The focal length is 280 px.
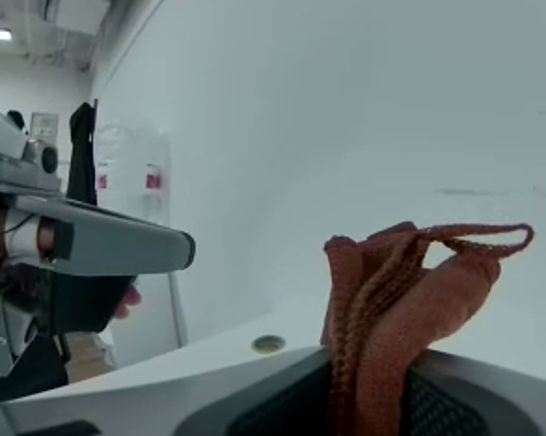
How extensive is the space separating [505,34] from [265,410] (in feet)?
1.601

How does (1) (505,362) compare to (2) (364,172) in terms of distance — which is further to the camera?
(2) (364,172)

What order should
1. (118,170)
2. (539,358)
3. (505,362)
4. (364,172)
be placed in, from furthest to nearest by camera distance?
(118,170) > (364,172) > (505,362) > (539,358)

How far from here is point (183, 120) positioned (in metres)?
1.111

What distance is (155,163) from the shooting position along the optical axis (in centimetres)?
125.4

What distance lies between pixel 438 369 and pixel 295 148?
0.579m

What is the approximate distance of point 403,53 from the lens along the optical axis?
0.396 meters

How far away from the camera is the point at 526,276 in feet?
0.886

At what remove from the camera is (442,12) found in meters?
0.334

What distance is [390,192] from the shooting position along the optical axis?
43.5cm

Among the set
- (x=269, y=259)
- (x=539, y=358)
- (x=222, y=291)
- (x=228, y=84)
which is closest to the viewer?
(x=539, y=358)

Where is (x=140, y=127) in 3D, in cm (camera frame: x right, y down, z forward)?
(-59.5, -38.3, 125.1)

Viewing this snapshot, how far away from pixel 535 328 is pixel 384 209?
0.302 m

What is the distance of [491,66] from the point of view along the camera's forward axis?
28.6 cm

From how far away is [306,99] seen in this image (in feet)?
1.901

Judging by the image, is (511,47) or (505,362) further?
(505,362)

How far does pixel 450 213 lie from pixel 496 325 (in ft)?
0.604

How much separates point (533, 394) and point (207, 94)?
3.455 ft

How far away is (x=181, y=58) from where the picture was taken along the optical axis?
3.819ft

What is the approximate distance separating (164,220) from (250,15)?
885 millimetres

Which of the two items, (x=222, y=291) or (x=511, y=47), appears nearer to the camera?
(x=511, y=47)

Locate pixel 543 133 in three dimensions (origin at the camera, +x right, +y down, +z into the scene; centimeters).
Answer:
(33.6, -11.4, 24.1)

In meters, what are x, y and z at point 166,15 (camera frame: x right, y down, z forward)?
(-0.659, -1.085, 1.427)
